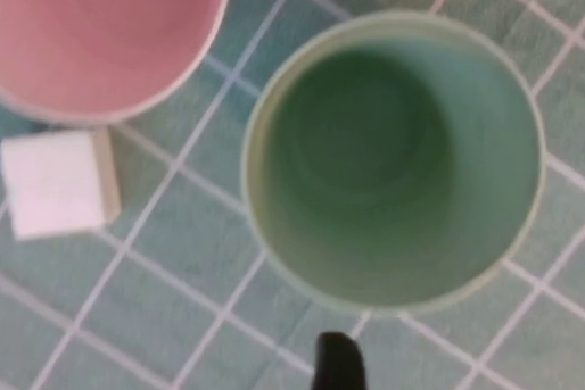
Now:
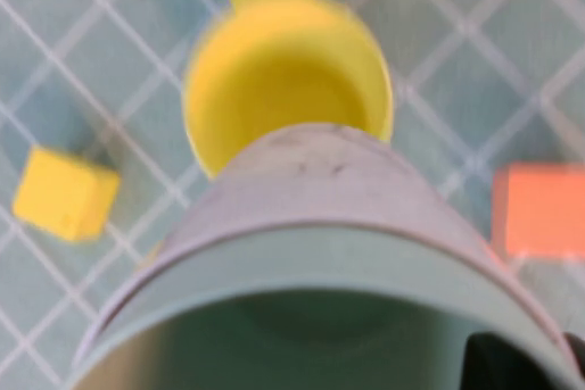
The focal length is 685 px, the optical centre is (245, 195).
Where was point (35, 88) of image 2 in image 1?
out of view
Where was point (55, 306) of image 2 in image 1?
out of view
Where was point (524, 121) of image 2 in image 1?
out of view
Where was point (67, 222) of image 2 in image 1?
out of view
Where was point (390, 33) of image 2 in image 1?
out of view
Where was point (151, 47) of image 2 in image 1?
out of view
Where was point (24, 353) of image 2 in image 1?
out of view
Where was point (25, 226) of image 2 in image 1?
out of view
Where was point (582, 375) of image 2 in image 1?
on the gripper
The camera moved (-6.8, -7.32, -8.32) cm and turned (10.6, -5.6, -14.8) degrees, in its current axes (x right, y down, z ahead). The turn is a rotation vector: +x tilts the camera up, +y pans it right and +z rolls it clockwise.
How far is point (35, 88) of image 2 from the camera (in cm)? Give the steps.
In image 1: out of view, so can't triangulate
Depth by eye ≈ 38.7 cm
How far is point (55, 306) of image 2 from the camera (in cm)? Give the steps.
In image 1: out of view, so can't triangulate
Depth by eye ≈ 38.5 cm
